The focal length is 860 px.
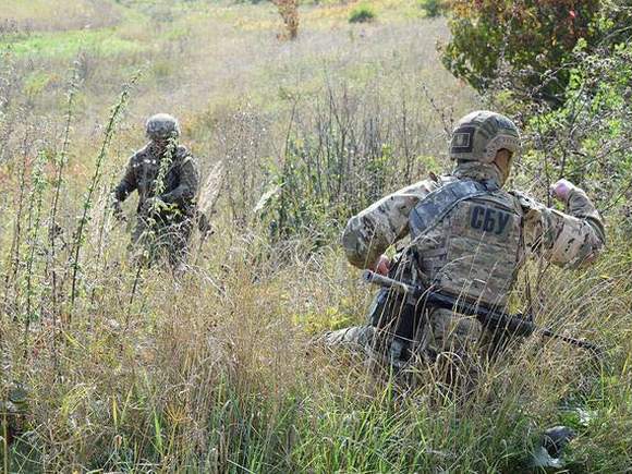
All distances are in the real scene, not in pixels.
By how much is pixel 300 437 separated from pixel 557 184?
187 centimetres

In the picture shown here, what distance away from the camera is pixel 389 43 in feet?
67.9

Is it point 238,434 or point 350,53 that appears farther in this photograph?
point 350,53

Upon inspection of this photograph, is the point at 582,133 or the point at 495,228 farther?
the point at 582,133

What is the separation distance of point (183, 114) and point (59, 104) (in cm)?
351

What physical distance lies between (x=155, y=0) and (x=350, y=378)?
153 ft

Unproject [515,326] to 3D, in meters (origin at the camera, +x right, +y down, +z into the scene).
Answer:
(0.84, 0.37, 3.61)

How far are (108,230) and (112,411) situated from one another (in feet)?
3.68

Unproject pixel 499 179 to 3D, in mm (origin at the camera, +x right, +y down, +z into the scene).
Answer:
(799, -251, 3746)

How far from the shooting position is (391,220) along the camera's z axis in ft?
12.0

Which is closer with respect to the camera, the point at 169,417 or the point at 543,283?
the point at 169,417

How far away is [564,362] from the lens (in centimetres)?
353

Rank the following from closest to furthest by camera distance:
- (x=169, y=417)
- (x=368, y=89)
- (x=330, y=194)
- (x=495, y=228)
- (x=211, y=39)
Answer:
(x=169, y=417), (x=495, y=228), (x=330, y=194), (x=368, y=89), (x=211, y=39)

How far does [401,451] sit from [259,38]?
23.9 meters

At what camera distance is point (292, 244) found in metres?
5.09

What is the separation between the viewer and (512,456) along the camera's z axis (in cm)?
322

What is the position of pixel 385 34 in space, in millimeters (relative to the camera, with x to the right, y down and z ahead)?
(1842, -5395, 22933)

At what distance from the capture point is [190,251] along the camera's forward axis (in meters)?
4.52

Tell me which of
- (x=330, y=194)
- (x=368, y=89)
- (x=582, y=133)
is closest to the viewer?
(x=582, y=133)

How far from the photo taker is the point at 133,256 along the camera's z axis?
3926mm

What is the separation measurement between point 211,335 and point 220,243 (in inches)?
67.2

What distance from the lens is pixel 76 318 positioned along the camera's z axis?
352 cm

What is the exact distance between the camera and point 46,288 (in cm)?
337
